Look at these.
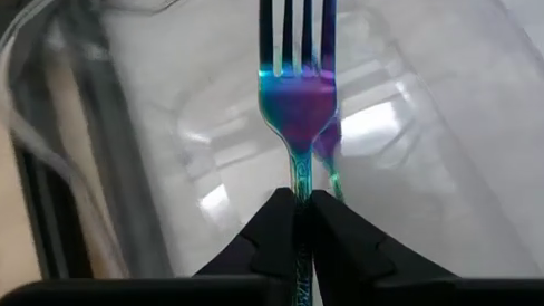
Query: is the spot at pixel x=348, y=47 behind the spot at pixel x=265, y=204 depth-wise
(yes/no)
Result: Yes
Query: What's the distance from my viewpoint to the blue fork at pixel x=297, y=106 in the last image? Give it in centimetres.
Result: 10.3 cm
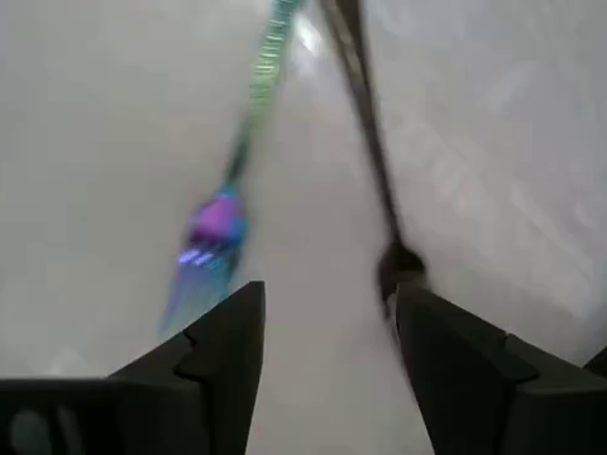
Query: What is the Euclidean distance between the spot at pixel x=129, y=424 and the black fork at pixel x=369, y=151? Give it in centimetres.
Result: 15.7 cm
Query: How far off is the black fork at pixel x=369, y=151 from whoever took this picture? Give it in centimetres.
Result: 17.8 cm
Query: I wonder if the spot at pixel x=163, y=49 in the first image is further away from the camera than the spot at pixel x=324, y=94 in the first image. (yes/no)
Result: Yes
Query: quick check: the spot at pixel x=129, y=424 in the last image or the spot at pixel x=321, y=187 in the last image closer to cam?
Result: The spot at pixel x=129, y=424 in the last image
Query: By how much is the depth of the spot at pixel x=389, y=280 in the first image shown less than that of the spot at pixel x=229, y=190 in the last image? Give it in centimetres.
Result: 11.9 cm
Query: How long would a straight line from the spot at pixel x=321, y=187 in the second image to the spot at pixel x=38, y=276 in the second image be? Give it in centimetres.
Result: 13.0 cm
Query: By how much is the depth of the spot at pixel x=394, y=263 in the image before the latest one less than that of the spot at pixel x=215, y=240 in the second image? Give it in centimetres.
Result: 11.6 cm
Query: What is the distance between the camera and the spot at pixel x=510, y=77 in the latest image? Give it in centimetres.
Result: 17.8 cm
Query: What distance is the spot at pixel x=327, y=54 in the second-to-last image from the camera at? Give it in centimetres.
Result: 10.6 cm
